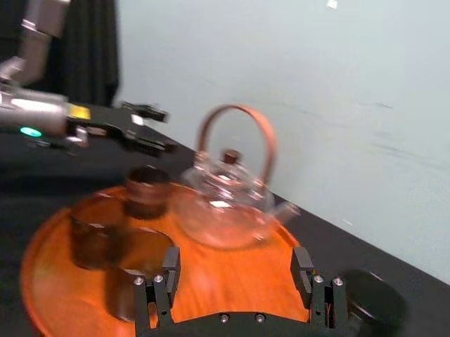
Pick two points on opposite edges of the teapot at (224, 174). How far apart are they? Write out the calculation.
Real size ≈ 19.0 cm
Endpoints: (206, 118), (247, 246)
Size in pixels = √((247 - 206)² + (246 - 118)²) = 134 px
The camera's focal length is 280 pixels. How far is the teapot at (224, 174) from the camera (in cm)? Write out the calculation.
Depth = focal length · real size / size in pixels = 280 · 19.0 / 134 = 39.7 cm
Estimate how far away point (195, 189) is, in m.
0.382
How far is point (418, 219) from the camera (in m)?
0.427
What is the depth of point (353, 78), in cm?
46.5
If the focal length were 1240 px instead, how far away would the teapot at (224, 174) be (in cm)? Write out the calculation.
Depth = focal length · real size / size in pixels = 1240 · 19.0 / 134 = 175.8 cm
